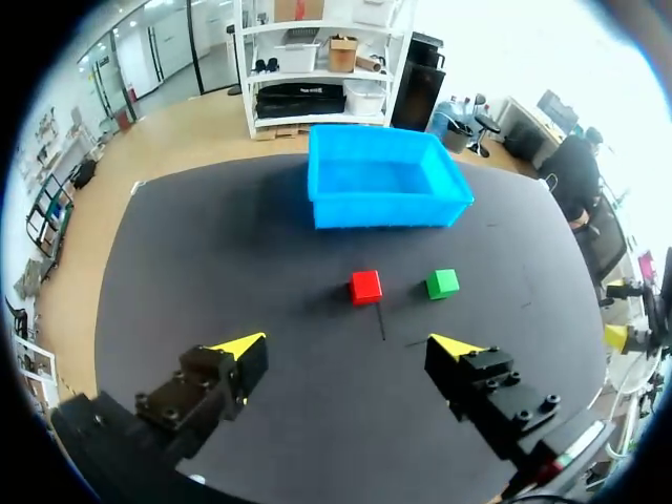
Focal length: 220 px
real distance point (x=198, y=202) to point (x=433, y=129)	202.0 centimeters
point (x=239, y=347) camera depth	8.6 centimeters
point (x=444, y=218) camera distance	30.8 centimeters
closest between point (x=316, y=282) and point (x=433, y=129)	Point (x=316, y=282)
